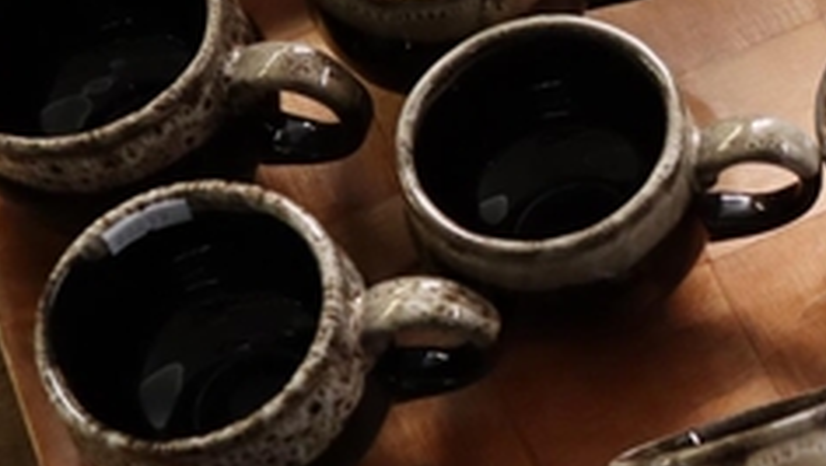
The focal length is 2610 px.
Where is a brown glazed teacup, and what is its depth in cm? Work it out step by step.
Position in the image: (236, 345)
Edges: (36, 348), (495, 341)
Size in pixels = √((495 - 36)² + (348 - 341)²) = 459 px
Physical size ≈ 14.4 cm
Distance from the camera = focal length × physical size / size in pixels = 2610 × 14.4 / 459 = 81.9 cm
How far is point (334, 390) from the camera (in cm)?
79.5
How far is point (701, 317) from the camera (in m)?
0.879
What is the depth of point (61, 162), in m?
0.827
